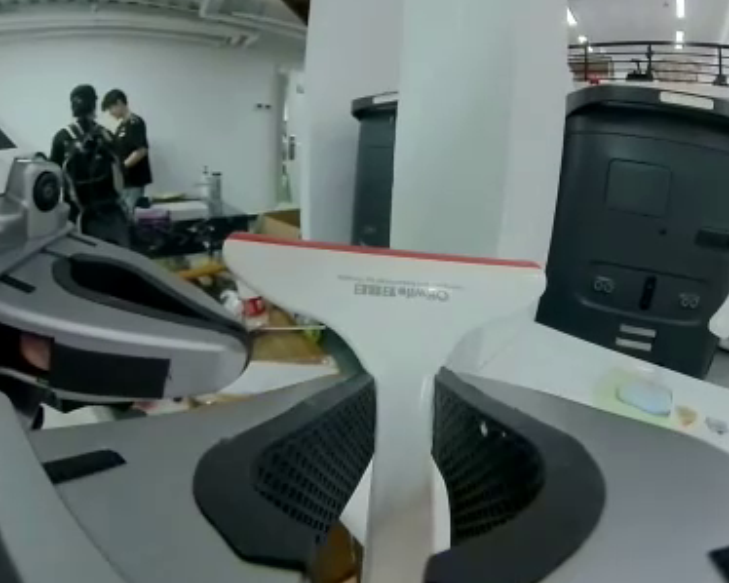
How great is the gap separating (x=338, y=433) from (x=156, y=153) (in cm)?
408.2

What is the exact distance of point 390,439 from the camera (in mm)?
111

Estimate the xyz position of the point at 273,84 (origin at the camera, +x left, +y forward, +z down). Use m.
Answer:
(1.289, 3.263, -2.667)

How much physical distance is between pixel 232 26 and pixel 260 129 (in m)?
1.333

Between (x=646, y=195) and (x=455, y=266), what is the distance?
71.3cm

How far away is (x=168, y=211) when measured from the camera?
1.137m

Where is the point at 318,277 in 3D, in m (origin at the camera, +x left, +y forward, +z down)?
(0.018, 0.118, -0.005)

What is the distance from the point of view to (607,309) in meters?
0.602

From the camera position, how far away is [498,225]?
345 millimetres

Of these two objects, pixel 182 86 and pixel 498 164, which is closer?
pixel 498 164

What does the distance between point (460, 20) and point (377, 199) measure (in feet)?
2.363

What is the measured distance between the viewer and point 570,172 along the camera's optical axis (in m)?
0.575

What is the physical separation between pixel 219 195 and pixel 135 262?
69.68 inches

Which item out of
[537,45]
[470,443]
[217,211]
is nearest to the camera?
[470,443]

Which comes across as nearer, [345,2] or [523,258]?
[523,258]

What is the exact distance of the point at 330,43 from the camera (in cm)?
94.1

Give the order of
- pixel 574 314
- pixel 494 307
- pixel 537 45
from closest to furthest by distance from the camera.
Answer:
pixel 494 307 → pixel 537 45 → pixel 574 314

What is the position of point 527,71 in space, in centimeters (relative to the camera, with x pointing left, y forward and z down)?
(-20.7, 27.5, -27.8)

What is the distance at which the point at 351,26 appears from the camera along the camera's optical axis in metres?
0.944

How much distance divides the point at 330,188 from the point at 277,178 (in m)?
3.029

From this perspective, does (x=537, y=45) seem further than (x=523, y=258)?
No

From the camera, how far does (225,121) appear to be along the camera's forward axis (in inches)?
125.71

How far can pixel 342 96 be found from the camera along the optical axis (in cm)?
106.5
